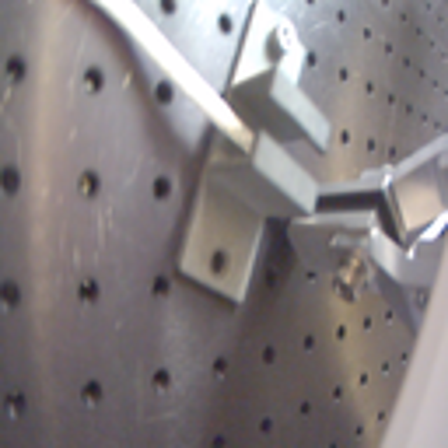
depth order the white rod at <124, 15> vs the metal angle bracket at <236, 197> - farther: metal angle bracket
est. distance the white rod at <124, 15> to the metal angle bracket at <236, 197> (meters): 0.06
